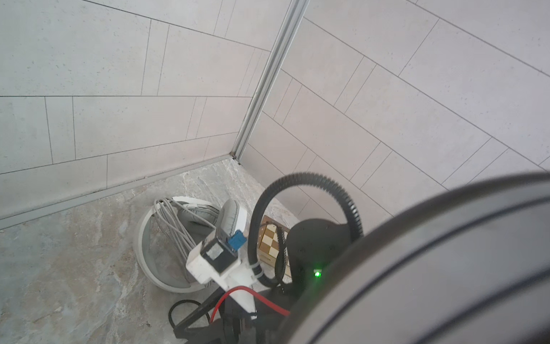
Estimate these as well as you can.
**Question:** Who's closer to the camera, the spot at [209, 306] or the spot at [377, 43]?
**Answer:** That would be the spot at [209, 306].

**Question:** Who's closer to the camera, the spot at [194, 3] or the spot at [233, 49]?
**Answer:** That would be the spot at [194, 3].

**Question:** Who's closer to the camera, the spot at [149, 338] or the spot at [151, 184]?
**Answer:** That would be the spot at [149, 338].

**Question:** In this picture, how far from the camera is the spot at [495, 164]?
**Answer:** Somewhere near 0.580 metres.

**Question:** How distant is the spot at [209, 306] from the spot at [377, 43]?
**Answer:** It's about 0.660 metres.

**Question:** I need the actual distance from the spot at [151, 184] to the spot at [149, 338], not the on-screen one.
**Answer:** My estimate is 0.344 metres.

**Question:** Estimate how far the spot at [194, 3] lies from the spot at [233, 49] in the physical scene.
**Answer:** The distance is about 0.156 metres.

